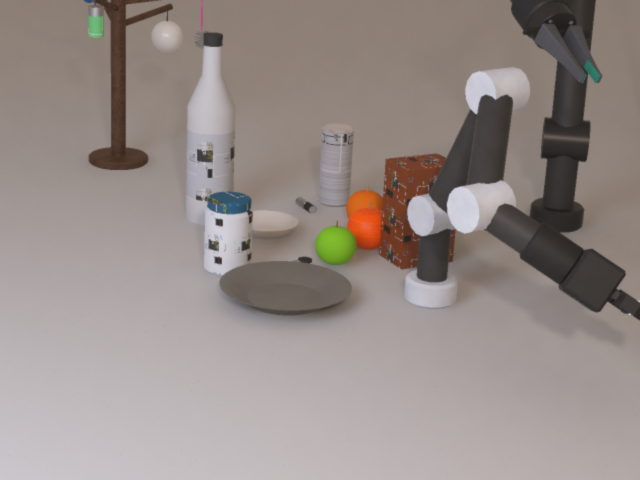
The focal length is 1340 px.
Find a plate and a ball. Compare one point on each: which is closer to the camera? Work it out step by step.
Plate: pixel (285, 287), depth ≈ 189.9 cm
Ball: pixel (167, 36), depth ≈ 242.4 cm
Comparison: 189.9 < 242.4
Closer: plate
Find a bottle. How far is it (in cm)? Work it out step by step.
Location: (209, 133)
Edge pixels: (187, 128), (234, 128)
Span in the image = 234 - 187 = 47 px
True span ≈ 7.4 cm
Depth = focal length * true span / span in the image = 1340 * 7.4 / 47 = 211.0 cm
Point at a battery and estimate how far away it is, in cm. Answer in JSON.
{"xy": [96, 21], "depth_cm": 221.9}
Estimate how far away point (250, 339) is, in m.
1.73
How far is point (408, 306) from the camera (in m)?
1.87
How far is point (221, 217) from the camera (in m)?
1.90
